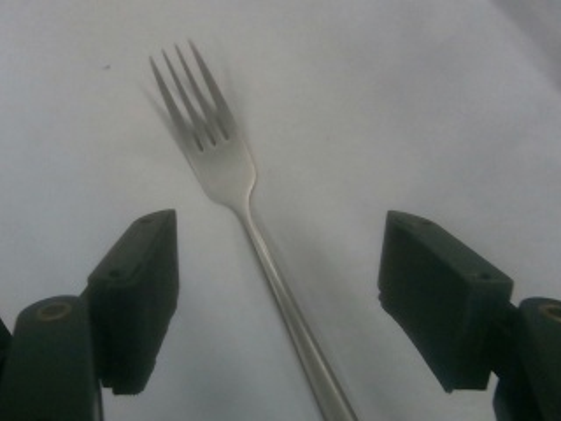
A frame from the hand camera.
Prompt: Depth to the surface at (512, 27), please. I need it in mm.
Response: 167 mm.

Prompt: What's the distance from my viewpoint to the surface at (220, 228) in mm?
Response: 154 mm.

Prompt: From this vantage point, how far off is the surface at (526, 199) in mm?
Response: 159 mm.

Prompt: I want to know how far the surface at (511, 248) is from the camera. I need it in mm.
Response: 157 mm.

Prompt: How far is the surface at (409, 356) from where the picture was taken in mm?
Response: 151 mm.

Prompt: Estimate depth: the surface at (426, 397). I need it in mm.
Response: 150 mm.

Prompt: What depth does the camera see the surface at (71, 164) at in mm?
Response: 155 mm.

